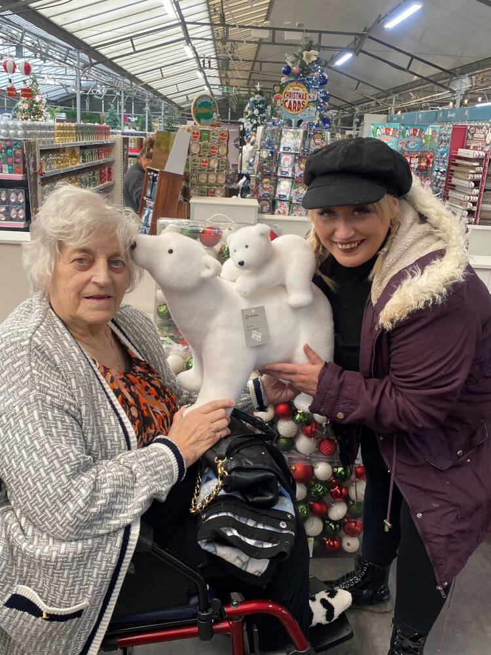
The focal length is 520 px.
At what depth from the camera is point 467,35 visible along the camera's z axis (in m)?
9.77

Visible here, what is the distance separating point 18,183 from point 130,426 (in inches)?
202

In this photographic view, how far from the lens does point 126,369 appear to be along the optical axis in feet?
4.90

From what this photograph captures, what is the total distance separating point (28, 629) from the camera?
42.9 inches

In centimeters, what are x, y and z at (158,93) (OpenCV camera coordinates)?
(-408, -1091, 2423)

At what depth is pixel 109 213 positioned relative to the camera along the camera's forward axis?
1300 mm

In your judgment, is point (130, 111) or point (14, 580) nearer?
point (14, 580)

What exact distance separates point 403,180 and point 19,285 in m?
2.01

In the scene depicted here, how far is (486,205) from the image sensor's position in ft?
18.6

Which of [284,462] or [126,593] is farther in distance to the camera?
[284,462]

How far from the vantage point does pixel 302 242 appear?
55.6 inches

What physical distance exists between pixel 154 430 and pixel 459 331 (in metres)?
0.80

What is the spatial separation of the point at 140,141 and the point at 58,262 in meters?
12.7

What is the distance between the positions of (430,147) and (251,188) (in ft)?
9.85

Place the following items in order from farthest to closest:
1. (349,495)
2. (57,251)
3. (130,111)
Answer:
(130,111) → (349,495) → (57,251)

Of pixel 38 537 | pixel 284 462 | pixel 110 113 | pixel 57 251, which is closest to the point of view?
pixel 38 537

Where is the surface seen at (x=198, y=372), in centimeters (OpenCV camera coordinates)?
(-15, 14, 160)

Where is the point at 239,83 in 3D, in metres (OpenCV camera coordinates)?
(-0.30, -11.68, 24.84)

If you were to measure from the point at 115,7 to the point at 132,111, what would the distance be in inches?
793

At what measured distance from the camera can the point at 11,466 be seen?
3.50ft

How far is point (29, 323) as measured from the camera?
1220 mm

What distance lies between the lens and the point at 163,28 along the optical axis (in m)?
11.8
